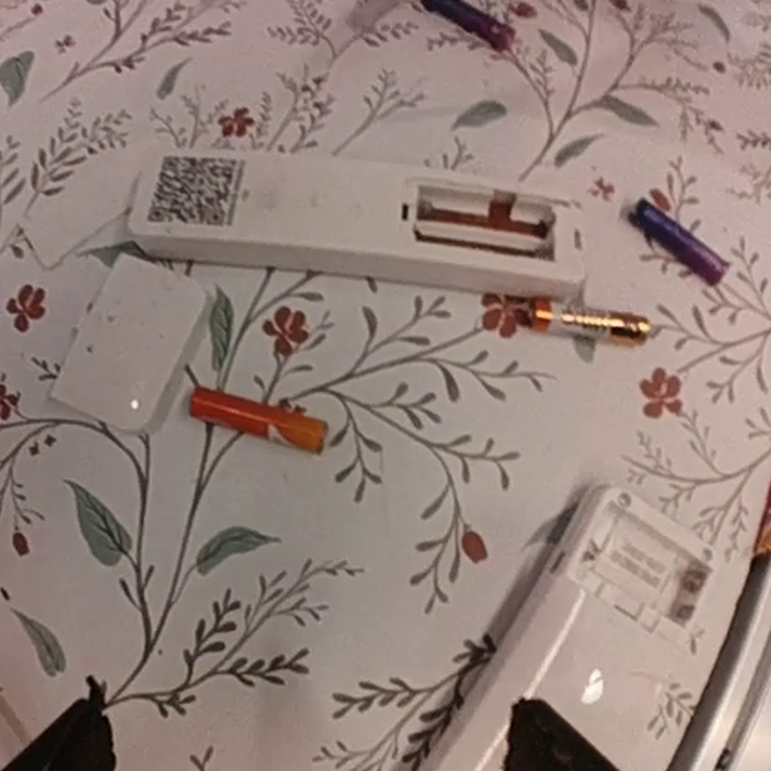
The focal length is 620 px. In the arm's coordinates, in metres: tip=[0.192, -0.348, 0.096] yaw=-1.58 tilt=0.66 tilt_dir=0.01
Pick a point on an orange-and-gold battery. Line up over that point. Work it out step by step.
Orange-and-gold battery: pixel (277, 425)
Where the gripper would land: (315, 651)
Error right in the picture ≈ -0.011 m
Error up in the picture ≈ 0.069 m
Picture right, in the arm's axes = (cos(yaw), sin(yaw)) = (cos(-1.58), sin(-1.58)) = (-0.009, -1.000)
Picture up, in the arm's axes = (-sin(yaw), cos(yaw)) = (1.000, -0.009)
Move = error right × picture right + error up × picture up = -0.011 × (-0.009, -1.000) + 0.069 × (1.000, -0.009) = (0.069, 0.010) m
Target = tip + move = (0.192, -0.348) + (0.069, 0.010) = (0.261, -0.338) m
Distance to move = √(0.069² + 0.010²) = 0.070 m
Lined up before the move (within 0.02 m)? 0.070 ≥ 0.02, so no
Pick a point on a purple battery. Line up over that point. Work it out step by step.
Purple battery: pixel (646, 215)
Where the gripper would land: (315, 651)
Error right in the picture ≈ 0.124 m
Error up in the picture ≈ 0.144 m
Picture right, in the arm's axes = (cos(yaw), sin(yaw)) = (cos(-1.58), sin(-1.58)) = (-0.009, -1.000)
Picture up, in the arm's axes = (-sin(yaw), cos(yaw)) = (1.000, -0.009)
Move = error right × picture right + error up × picture up = 0.124 × (-0.009, -1.000) + 0.144 × (1.000, -0.009) = (0.143, -0.125) m
Target = tip + move = (0.192, -0.348) + (0.143, -0.125) = (0.335, -0.473) m
Distance to move = √(0.143² + (-0.125)²) = 0.190 m
Lined up before the move (within 0.02 m)? 0.190 ≥ 0.02, so no
